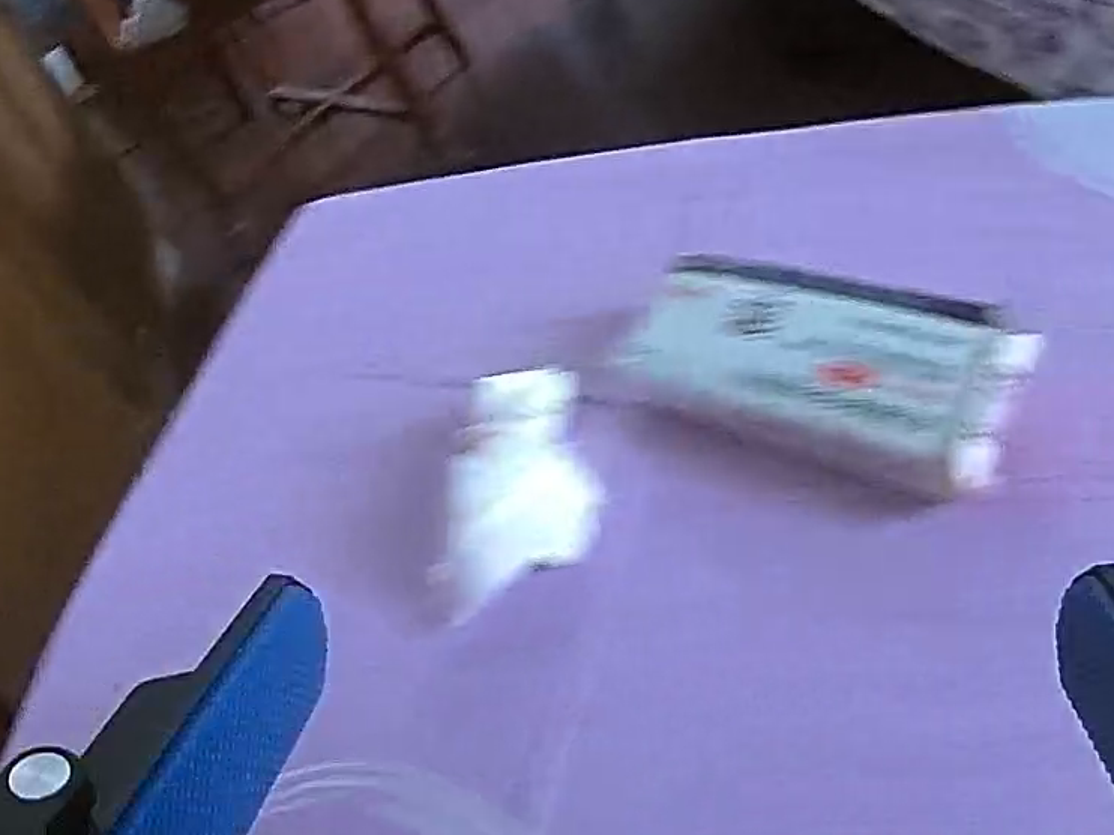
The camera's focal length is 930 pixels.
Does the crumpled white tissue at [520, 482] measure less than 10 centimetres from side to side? yes
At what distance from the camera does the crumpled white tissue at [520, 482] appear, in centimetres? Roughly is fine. 23 centimetres
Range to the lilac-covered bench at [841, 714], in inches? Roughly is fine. 7 inches
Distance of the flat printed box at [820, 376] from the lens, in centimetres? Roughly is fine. 23 centimetres
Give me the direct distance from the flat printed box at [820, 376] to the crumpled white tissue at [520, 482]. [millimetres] 81 millimetres
